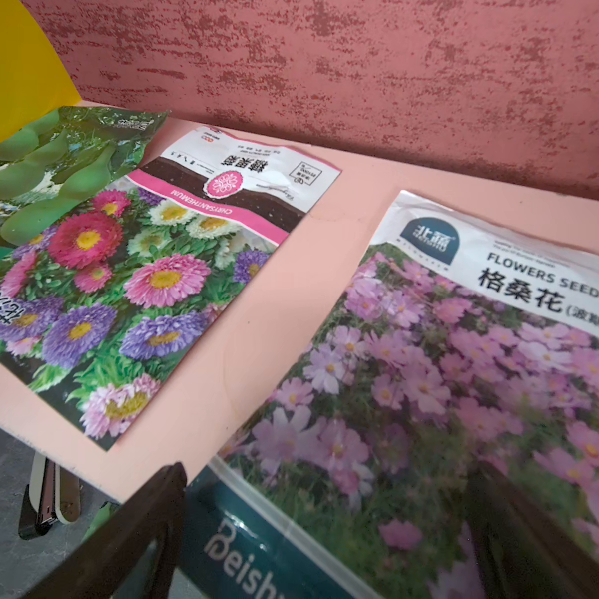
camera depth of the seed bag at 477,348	12.7 cm
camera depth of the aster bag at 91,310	14.7 cm
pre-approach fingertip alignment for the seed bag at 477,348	5.9 cm right, then 1.4 cm up
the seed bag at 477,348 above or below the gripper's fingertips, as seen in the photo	above
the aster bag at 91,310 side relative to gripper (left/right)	left
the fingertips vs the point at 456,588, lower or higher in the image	higher
